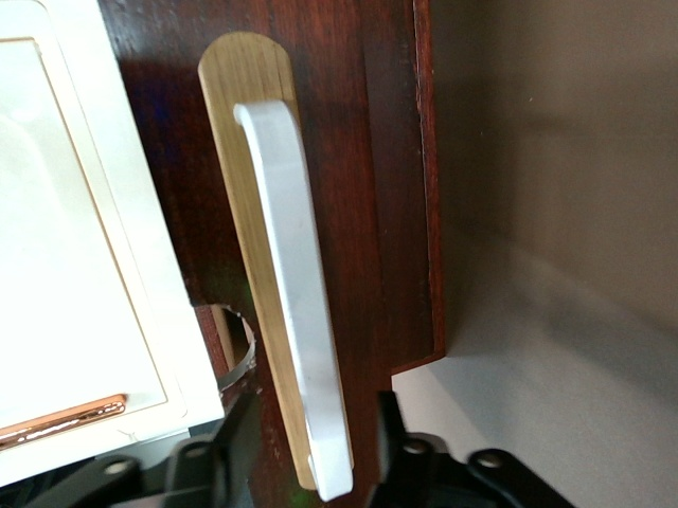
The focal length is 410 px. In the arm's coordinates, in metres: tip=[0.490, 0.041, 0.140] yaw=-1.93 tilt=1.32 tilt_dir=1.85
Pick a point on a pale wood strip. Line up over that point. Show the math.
Pale wood strip: pixel (226, 90)
Spot straight below the gripper: (615, 297)
Error right in the picture ≈ -0.055 m
Error up in the picture ≈ 0.100 m
Picture right, in the arm's axes = (cos(yaw), sin(yaw)) = (cos(-1.93), sin(-1.93)) = (-0.352, -0.936)
Picture up, in the arm's axes = (-sin(yaw), cos(yaw)) = (0.936, -0.352)
Move = error right * picture right + error up * picture up = -0.055 * (-0.352, -0.936) + 0.100 * (0.936, -0.352) = (0.113, 0.016) m
New position = tip + move = (0.490, 0.041) + (0.113, 0.016) = (0.603, 0.057) m
Length of the move = sqrt(0.113^2 + 0.016^2) = 0.114 m
Lined up before the move (within 0.02 m)? 0.114 >= 0.02, so no
